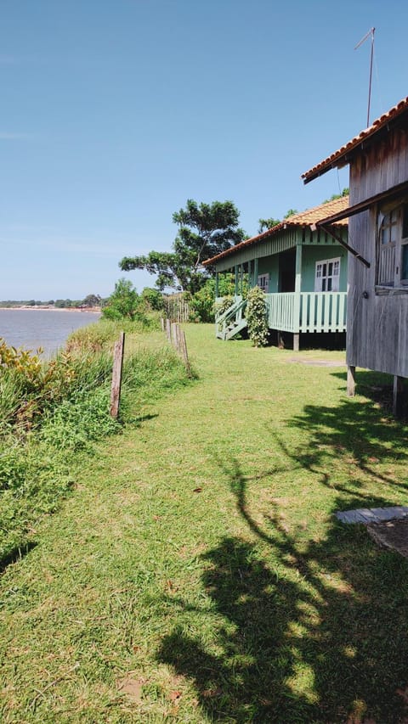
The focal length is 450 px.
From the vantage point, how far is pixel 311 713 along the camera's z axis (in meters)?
1.91

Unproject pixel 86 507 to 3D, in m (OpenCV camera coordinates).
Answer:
(-1.01, 1.24, 3.88)

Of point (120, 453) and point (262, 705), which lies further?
point (120, 453)

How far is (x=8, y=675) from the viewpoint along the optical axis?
2.17 meters

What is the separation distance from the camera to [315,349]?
15484 mm

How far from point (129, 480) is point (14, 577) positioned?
5.24 ft

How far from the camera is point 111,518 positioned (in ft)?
12.1

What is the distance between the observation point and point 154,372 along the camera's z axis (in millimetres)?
9500

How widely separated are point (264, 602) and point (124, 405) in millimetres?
4738

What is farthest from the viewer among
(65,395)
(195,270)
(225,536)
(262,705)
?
(195,270)

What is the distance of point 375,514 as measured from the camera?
3.57 metres

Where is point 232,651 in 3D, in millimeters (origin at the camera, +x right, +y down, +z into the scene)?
(141, 1437, 2252)

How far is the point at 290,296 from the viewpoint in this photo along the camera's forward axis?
14.5 metres

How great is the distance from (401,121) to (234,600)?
5540 mm

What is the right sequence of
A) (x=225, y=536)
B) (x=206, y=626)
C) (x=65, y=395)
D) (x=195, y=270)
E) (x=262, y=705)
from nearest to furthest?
(x=262, y=705)
(x=206, y=626)
(x=225, y=536)
(x=65, y=395)
(x=195, y=270)

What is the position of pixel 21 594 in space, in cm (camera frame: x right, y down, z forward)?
(-110, 141, 275)

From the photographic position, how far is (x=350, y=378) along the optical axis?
308 inches

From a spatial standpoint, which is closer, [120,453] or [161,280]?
[120,453]

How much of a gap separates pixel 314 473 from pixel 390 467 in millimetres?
806

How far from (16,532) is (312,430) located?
377cm

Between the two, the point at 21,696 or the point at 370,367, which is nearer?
the point at 21,696

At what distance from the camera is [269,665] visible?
2156 millimetres

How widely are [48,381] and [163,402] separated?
2087mm
